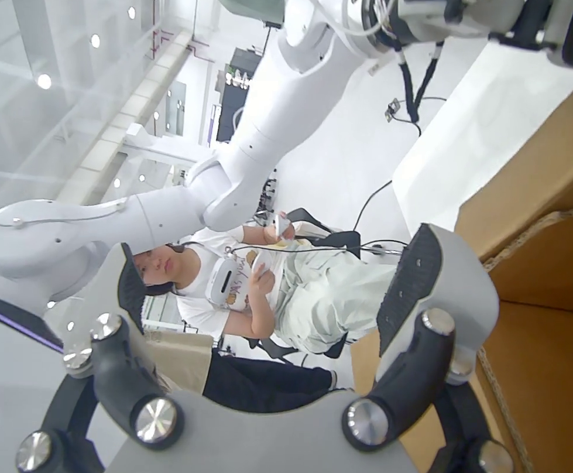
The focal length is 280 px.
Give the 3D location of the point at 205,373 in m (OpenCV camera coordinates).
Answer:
(-0.420, 0.700, 1.409)

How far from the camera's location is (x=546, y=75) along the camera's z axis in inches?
12.02

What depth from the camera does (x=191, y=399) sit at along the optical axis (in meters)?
0.062

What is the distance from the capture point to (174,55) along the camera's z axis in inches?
211.23

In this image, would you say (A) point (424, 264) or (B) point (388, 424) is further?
(A) point (424, 264)

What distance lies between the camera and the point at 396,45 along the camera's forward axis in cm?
21.9

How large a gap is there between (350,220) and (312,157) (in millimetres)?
1285

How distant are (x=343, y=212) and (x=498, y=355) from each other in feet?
6.240

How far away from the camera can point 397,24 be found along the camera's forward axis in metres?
0.195

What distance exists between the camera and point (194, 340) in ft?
4.854

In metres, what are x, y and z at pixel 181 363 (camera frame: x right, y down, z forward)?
(-0.543, 0.647, 1.404)

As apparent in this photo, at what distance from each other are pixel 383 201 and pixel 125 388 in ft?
5.583

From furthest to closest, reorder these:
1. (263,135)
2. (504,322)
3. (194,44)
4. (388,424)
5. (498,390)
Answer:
(194,44), (263,135), (504,322), (498,390), (388,424)

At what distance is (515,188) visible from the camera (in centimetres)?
17.4

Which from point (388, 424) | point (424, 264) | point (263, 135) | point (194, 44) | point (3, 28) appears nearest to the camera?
point (388, 424)

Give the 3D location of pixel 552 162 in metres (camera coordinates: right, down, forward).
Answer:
(0.151, -0.042, 0.153)

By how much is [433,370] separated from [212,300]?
0.918 m

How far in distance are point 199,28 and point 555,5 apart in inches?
265.34

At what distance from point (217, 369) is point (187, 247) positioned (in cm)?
81.6

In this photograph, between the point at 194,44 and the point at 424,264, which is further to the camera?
the point at 194,44

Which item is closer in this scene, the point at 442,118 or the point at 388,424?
the point at 388,424

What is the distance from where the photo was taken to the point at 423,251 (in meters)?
0.093

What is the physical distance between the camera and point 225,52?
545.7cm
